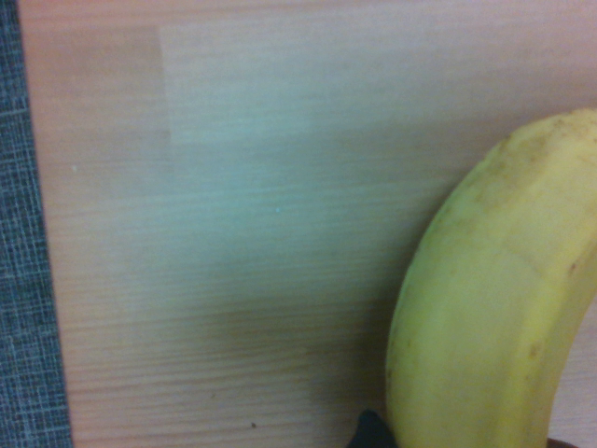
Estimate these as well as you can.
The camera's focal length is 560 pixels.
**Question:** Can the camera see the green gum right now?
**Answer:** no

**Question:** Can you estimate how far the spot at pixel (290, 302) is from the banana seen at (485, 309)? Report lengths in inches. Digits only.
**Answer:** 2.2

